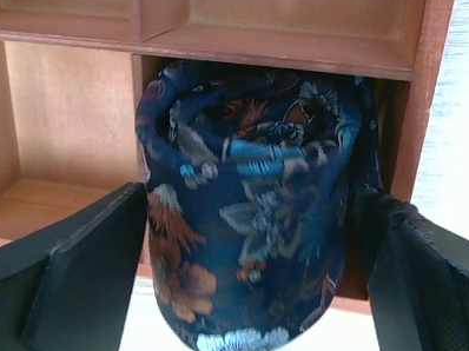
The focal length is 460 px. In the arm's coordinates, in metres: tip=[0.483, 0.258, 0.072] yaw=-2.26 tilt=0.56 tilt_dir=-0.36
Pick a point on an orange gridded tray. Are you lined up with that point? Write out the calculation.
Orange gridded tray: pixel (441, 28)
Spot straight below the gripper: (248, 191)
Gap right in the picture ≈ 0.053 m
Gap up in the picture ≈ 0.053 m
Picture right, in the arm's axes = (cos(yaw), sin(yaw)) = (cos(-2.26), sin(-2.26)) = (-0.636, -0.772)
Picture up, in the arm's axes = (-sin(yaw), cos(yaw)) = (0.772, -0.636)
Move = gap right × picture right + gap up × picture up = 0.053 × (-0.636, -0.772) + 0.053 × (0.772, -0.636) = (0.007, -0.075) m
New position = tip + move = (0.483, 0.258) + (0.007, -0.075) = (0.490, 0.183) m
Length of the move = √(0.007² + (-0.075)²) = 0.075 m
Lined up (within 0.02 m)? 0.075 ≥ 0.02, so no
